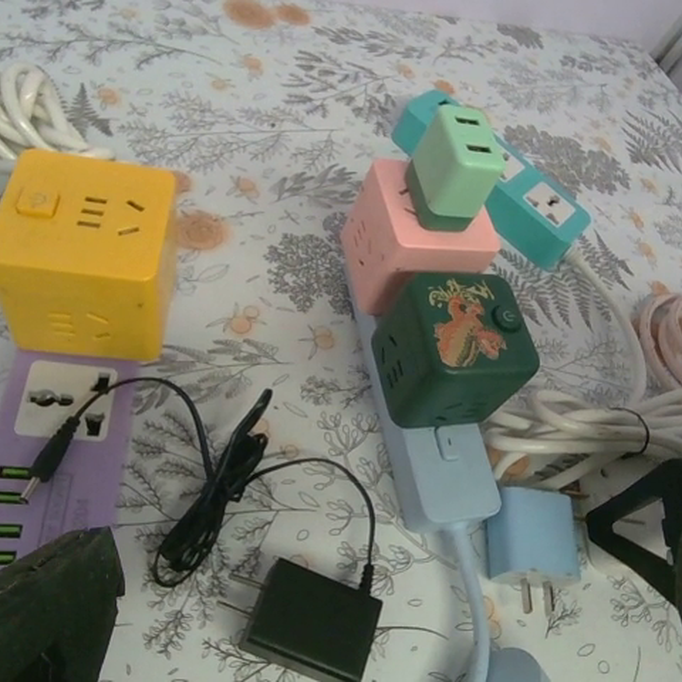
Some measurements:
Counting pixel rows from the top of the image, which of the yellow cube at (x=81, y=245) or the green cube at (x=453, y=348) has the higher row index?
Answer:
the green cube
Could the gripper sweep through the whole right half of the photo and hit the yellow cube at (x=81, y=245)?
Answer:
no
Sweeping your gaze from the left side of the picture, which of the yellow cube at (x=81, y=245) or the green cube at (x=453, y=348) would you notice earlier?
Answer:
the yellow cube
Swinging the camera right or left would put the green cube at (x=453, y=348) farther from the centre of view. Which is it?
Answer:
left
